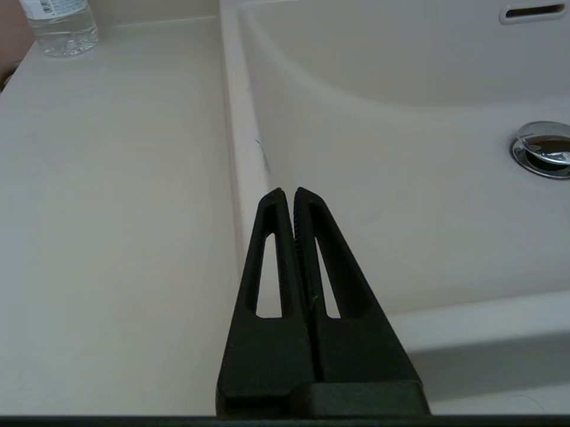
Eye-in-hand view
Measure the straight-line distance from the surface at <379, 129> to the surface at <89, 143>. Round it. -> Around 29 cm.
Quick one: depth of the surface at <176, 241>? Round it. -> Around 29 cm.
Depth-wise, which is further back, the surface at <169, 107> or the surface at <203, 253>? -> My answer is the surface at <169, 107>.
How far into the scene is the surface at <561, 76>, counting from the camera? Round it. -> About 43 cm from the camera.
What's the depth to the surface at <89, 143>? Round it. -> 36 cm, roughly.
Let me know the depth of the surface at <133, 90>. Round it. -> Roughly 42 cm.
Could you estimate how far the surface at <379, 129> is from the camera? Round it. -> 41 cm, roughly.
